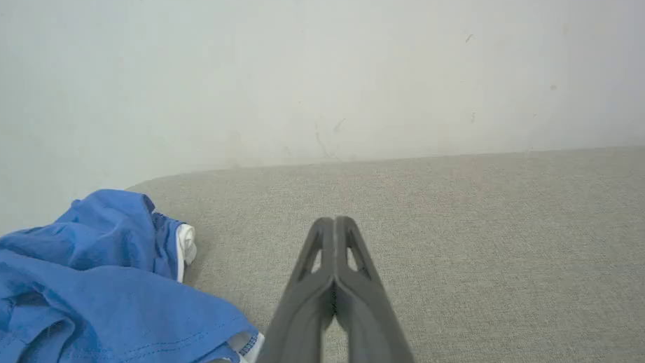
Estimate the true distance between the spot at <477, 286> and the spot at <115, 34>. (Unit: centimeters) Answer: 57 cm
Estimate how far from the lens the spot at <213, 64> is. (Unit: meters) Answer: 0.53 m
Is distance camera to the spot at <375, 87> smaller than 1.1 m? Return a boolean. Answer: True
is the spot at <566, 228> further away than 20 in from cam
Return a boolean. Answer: False
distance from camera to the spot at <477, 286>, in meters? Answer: 0.26 m
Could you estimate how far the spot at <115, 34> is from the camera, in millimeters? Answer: 514 mm
